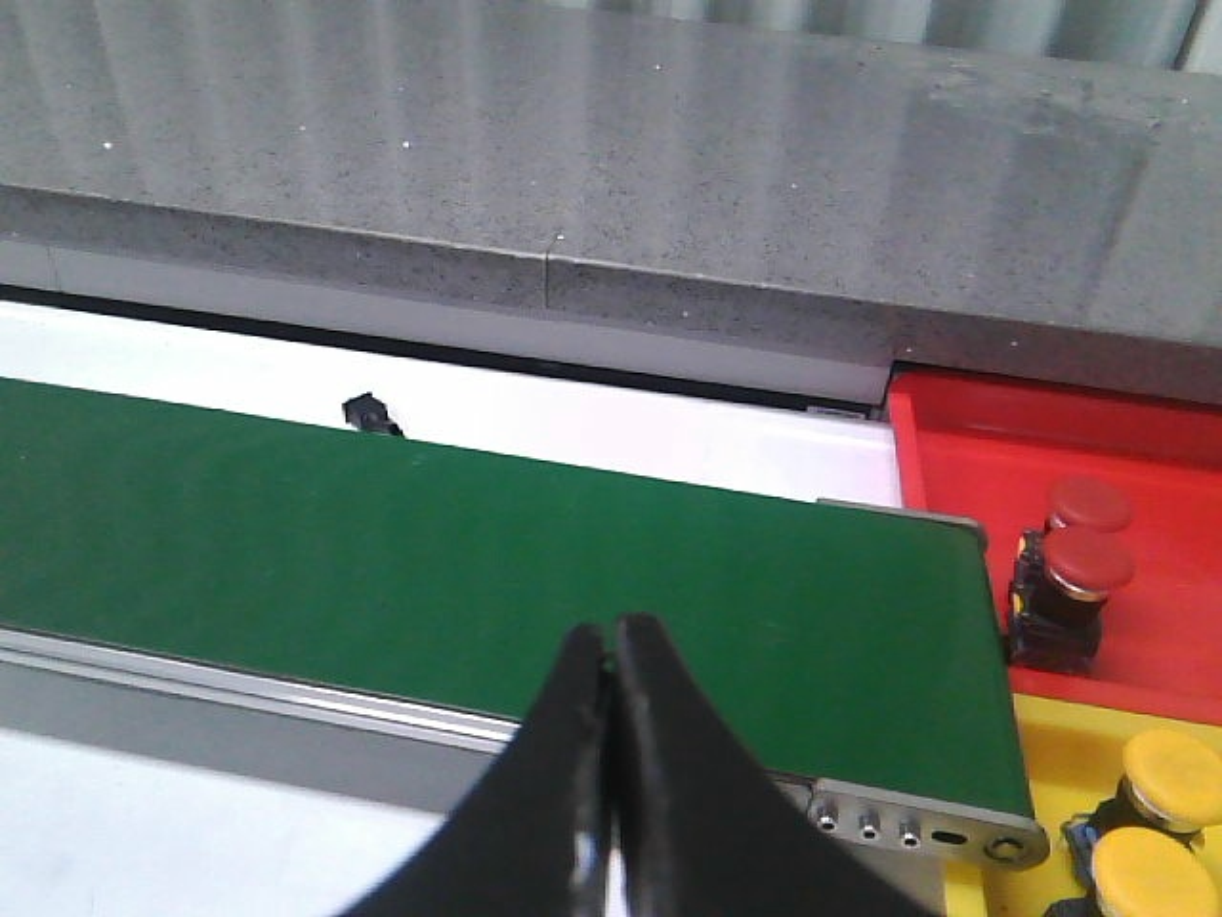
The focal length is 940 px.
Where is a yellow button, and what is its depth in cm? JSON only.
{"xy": [1148, 877], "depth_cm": 30.1}
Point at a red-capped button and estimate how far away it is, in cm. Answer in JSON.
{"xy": [1089, 558], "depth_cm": 42.0}
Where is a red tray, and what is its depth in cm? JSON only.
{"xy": [982, 444], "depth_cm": 60.3}
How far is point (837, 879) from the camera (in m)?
0.06
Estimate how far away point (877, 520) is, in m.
0.44
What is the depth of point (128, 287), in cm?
66.9
